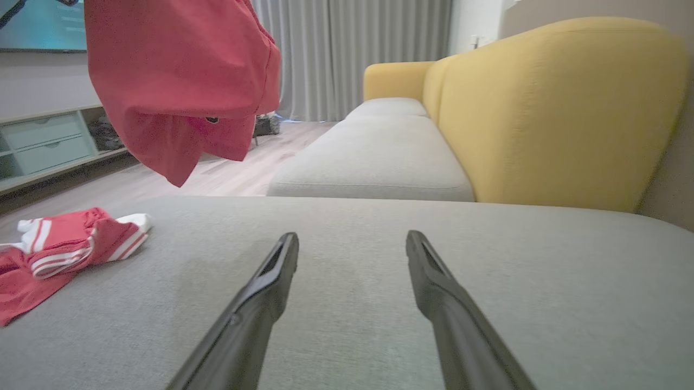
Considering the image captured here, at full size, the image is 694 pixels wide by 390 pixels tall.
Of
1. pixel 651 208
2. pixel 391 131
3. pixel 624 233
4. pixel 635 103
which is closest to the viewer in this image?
pixel 624 233

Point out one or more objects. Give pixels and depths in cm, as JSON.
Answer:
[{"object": "red shorts", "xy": [179, 81], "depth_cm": 25.3}]

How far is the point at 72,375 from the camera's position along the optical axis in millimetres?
219

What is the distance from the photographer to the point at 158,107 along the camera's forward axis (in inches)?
9.47

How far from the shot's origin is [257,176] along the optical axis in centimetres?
182.3

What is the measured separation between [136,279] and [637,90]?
0.81m

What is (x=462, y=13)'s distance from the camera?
2.44 metres

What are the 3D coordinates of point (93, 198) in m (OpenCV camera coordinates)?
(-1.565, 0.021, 1.612)

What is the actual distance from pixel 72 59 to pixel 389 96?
265.6cm

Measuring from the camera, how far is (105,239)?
1.093ft

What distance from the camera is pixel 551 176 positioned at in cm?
53.2

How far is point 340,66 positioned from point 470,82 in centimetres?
306.9

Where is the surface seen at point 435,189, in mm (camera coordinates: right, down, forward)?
(217, -12, 672)

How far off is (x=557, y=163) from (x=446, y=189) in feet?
0.74

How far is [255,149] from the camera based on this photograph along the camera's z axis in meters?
2.48

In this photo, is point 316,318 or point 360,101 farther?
point 360,101

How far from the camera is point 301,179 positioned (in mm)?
742

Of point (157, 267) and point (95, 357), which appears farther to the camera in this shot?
point (157, 267)
